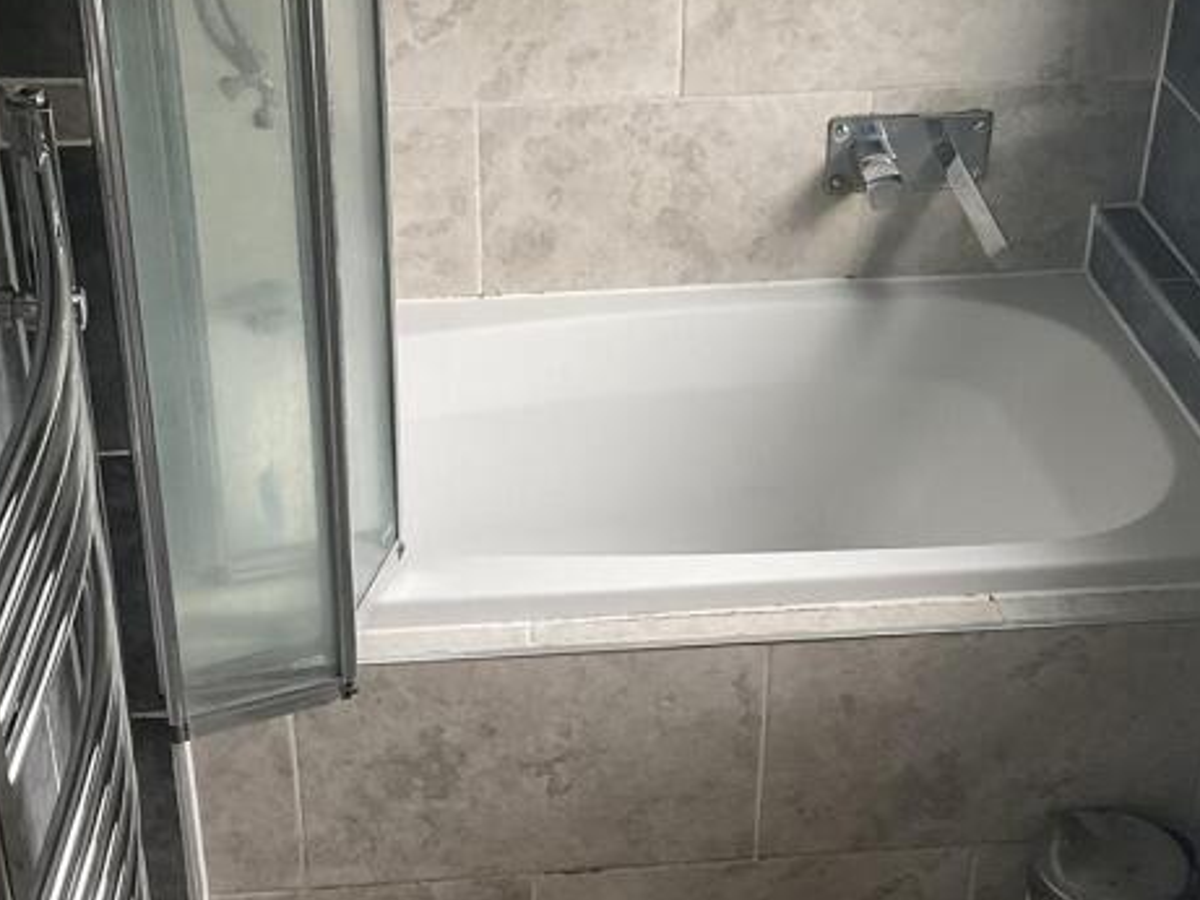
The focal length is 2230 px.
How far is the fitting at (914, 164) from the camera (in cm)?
278.4
